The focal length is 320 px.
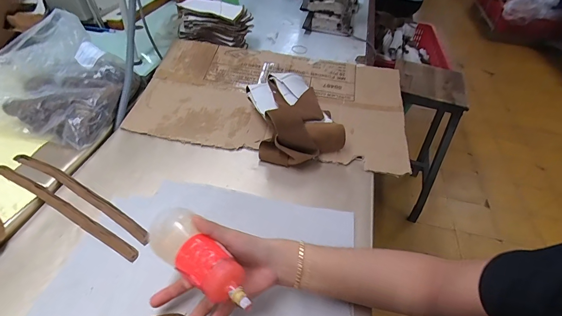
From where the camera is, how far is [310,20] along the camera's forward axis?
3.333ft

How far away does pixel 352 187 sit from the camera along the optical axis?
58.7cm

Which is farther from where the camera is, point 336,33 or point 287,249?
point 336,33

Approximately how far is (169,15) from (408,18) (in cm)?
160.8

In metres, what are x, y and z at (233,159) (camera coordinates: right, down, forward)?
(-0.092, 0.003, 0.619)

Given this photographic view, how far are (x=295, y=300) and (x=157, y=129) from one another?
434 mm

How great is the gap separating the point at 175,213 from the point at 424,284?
31.0 cm

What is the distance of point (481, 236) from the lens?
1.438m

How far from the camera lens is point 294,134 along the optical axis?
588mm

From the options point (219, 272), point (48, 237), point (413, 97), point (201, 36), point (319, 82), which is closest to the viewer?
point (219, 272)

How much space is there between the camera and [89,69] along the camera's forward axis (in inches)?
27.00

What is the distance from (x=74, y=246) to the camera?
46.1 centimetres

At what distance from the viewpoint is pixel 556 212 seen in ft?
5.308

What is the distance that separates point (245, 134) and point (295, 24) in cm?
58.2

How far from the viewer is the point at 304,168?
0.607 metres

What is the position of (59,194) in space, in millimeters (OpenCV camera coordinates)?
(-366, 61, 525)

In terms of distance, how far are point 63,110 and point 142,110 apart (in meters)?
0.139

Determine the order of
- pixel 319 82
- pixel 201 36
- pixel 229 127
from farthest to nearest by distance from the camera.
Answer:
pixel 201 36
pixel 319 82
pixel 229 127

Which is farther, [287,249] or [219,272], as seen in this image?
[287,249]

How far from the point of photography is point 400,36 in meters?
1.621

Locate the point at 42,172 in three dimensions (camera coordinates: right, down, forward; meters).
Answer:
(-0.416, 0.025, 0.555)

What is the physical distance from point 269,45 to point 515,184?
1552 mm

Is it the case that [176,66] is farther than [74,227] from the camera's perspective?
Yes
